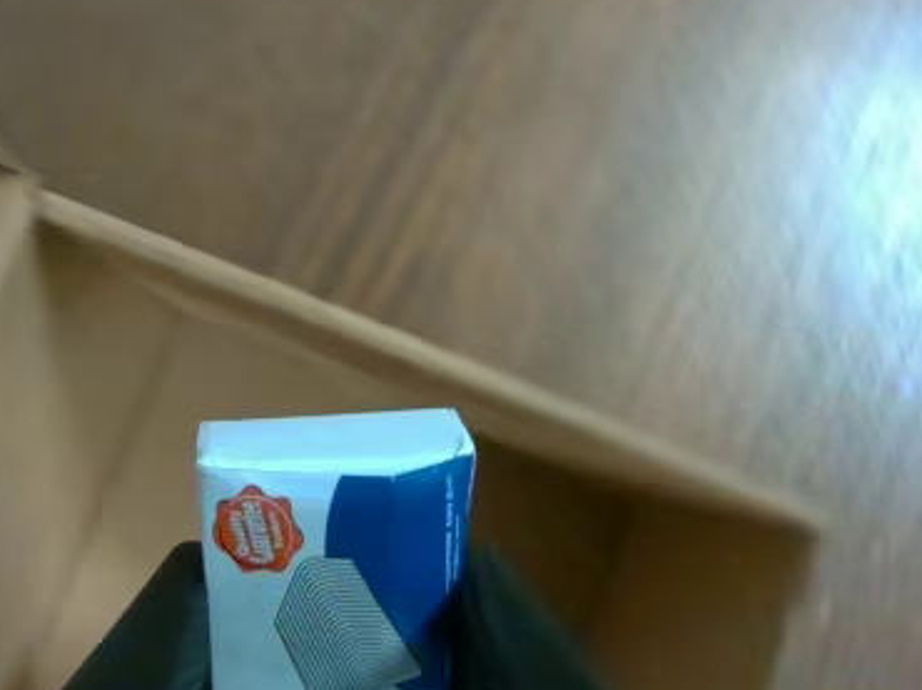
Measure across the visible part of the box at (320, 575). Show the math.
Physical size ≈ 2.6 cm
Endpoints: (205, 575), (459, 575)
Size in pixels = 459 − 205 = 254 px
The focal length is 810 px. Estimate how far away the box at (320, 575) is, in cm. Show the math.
Depth = focal length × physical size / size in pixels = 810 × 2.6 / 254 = 8.3 cm
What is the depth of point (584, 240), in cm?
22.6
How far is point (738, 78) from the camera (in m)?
0.230
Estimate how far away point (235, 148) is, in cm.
23.9
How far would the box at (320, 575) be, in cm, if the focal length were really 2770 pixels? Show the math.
Depth = focal length × physical size / size in pixels = 2770 × 2.6 / 254 = 28.4 cm
